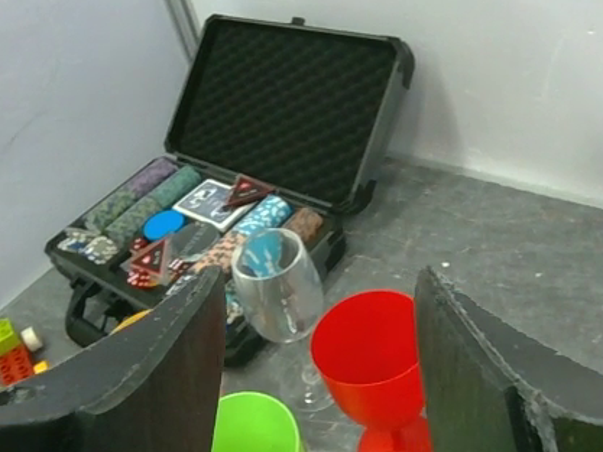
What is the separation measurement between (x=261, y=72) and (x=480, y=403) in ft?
2.539

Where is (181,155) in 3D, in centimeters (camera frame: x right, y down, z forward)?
(-16.5, -9.9, 87.4)

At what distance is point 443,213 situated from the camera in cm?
75.1

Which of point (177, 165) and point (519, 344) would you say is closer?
point (519, 344)

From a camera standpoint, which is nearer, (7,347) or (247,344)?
(247,344)

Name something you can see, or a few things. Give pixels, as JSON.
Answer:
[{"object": "clear glass", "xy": [279, 280]}, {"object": "red glass", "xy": [370, 357]}]

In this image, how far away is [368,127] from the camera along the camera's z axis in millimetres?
711

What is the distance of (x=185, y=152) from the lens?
2.885ft

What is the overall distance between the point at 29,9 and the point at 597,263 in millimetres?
745

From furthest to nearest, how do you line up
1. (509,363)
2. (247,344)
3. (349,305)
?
(247,344), (349,305), (509,363)

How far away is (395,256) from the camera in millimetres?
714

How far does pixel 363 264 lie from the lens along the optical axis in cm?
71.6

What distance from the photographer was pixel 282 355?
64.7 centimetres

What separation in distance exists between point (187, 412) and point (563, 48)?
2.121ft

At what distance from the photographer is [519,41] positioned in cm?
66.4

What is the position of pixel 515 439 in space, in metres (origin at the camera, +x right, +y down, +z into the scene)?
(0.024, 0.024, 0.070)

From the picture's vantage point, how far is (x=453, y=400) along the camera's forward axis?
4.06 inches

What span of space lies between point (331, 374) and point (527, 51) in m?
0.430
